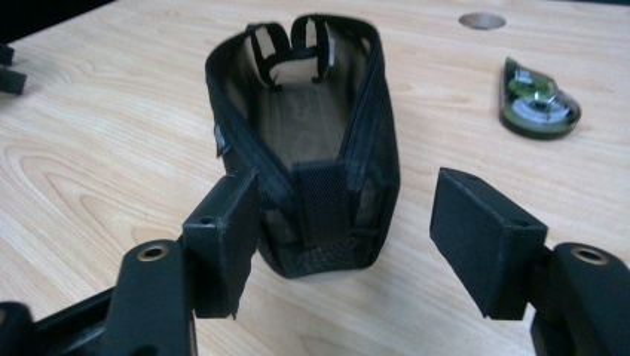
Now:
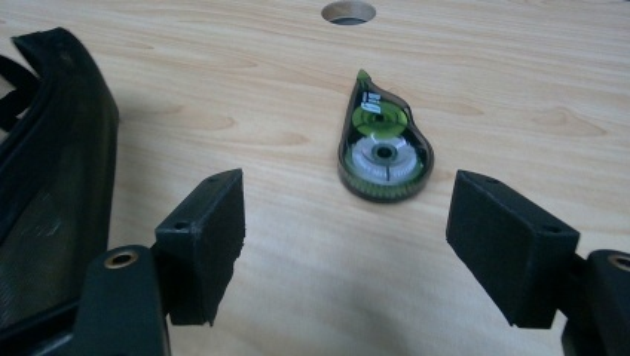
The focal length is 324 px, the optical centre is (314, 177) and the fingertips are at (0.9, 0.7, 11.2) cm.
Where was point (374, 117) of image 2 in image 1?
[526, 86]
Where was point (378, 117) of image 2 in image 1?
[529, 86]
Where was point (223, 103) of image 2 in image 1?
[398, 76]
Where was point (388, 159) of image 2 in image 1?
[543, 109]
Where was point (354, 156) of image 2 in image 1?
[516, 107]
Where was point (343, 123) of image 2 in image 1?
[499, 91]
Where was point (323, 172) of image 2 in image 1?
[487, 119]
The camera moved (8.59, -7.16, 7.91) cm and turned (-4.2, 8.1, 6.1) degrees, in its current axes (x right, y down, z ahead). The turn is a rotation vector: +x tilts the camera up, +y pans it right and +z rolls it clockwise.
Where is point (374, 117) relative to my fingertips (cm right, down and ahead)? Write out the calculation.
In image 1: (526, 86)
Lens distortion: small
Without the rotation = (526, 86) rotated by (4.2, -8.1, -6.1) degrees = (459, 49)
Shift in x = 459 − 374 = 85 px
Pixels from centre = 459 − 314 = 145 px
Depth = (focal length × move right − pixels from centre × move ahead) / shift = (324 × 8.59 − 145 × 7.91) / 85 = (2783.16 − 1146.95) / 85 = 1636.21 / 85 = 19.2 cm
Right of the camera = (x − centre x) × depth / focal length = (374 − 314) × 19.2 / 324 = 3.6 cm
Down from the camera = (y − centre y) × depth / focal length = (117 − 177) × 19.2 / 324 = -3.6 cm
From the fingertips = (right, down, depth) − fingertips = (3.6, -3.6, 19.2) − (0.9, 0.7, 11.2) = (2.7, -4.3, 8.0) cm
Is that point where the fingertips would close? no
